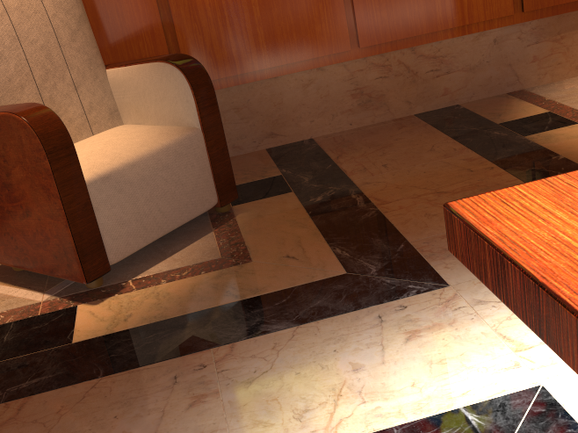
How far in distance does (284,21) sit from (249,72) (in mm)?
272

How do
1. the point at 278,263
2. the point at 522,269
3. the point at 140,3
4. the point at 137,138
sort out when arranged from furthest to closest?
the point at 140,3 → the point at 137,138 → the point at 278,263 → the point at 522,269

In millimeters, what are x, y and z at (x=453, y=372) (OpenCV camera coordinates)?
(363, 345, 1713)

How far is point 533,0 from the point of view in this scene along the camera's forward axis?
3600mm

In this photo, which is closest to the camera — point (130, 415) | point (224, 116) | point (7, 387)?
point (130, 415)

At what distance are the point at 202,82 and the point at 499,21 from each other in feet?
5.31

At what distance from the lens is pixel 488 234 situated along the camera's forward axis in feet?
3.55

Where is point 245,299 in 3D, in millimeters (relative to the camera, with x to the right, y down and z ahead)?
(-124, 237, 2232)

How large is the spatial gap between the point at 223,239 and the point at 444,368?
1.14m

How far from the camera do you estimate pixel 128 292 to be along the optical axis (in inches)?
95.2

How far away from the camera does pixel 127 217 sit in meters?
2.51

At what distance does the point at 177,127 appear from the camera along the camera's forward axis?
276 cm

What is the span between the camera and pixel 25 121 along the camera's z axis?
227cm

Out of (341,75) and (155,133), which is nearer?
(155,133)

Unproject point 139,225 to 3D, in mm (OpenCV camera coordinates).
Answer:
(-491, 29, 2555)

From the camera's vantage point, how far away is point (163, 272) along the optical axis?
251 centimetres

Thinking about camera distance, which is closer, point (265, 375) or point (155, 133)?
point (265, 375)

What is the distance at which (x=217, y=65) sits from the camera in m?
3.42

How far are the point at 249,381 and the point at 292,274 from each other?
0.55 metres

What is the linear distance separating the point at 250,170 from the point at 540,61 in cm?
154

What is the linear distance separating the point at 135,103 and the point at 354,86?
3.75ft

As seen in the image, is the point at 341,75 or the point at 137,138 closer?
the point at 137,138

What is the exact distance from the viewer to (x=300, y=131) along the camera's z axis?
3.63 metres
